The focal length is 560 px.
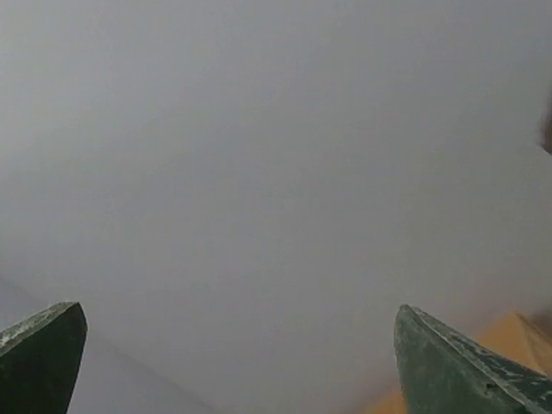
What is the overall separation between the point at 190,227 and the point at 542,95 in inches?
14.23

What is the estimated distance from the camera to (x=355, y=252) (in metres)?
0.597

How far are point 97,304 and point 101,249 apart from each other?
7.5cm

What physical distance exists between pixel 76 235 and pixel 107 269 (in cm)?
5.1

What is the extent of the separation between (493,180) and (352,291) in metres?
0.184

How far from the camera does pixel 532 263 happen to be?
0.588 m

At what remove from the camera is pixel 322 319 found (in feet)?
2.085

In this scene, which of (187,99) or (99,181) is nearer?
(187,99)

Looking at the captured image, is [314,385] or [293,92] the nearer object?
[293,92]

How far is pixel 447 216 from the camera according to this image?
0.573m

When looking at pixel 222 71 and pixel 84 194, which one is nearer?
pixel 222 71

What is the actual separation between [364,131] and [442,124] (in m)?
0.072

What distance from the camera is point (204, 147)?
0.562m

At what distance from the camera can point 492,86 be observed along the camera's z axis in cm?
51.8

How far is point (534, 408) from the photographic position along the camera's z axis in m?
0.084

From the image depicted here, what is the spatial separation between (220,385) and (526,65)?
485 mm

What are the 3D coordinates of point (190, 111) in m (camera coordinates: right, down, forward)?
(-0.083, -0.091, 0.547)

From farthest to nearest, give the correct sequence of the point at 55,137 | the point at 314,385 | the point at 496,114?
the point at 314,385 → the point at 55,137 → the point at 496,114

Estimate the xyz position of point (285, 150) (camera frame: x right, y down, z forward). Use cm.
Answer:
(0.9, -5.5, 55.8)

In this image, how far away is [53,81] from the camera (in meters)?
0.544

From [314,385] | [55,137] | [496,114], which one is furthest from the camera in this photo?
[314,385]

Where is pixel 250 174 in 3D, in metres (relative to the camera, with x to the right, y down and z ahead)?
(-0.026, -0.032, 0.571)

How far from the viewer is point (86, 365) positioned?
622 mm
